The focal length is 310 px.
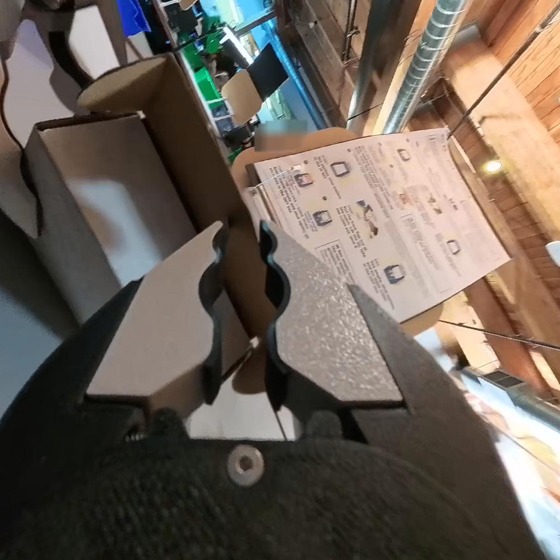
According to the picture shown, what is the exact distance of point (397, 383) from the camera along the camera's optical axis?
72 millimetres

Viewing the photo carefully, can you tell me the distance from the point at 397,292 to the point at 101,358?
0.448m

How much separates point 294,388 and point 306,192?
1.347 ft

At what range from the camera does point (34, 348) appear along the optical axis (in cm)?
17.2

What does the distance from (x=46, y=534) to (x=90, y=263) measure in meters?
0.130

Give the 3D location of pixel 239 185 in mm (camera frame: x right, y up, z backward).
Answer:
(-59, 136, -431)

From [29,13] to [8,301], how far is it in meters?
0.160

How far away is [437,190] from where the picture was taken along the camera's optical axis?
57.6 cm

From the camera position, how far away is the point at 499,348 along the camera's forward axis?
17.584ft

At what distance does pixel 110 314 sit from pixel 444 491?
77mm

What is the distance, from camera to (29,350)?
168 mm

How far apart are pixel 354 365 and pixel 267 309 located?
99 mm

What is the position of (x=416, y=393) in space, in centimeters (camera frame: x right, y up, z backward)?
(2.7, -2.3, -7.1)

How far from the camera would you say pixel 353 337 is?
8.1cm

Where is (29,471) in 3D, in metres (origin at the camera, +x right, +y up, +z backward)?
(-0.042, -0.032, -0.052)

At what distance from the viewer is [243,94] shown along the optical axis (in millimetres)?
2004

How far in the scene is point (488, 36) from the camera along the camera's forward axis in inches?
122.12

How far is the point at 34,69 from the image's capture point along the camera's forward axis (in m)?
0.263
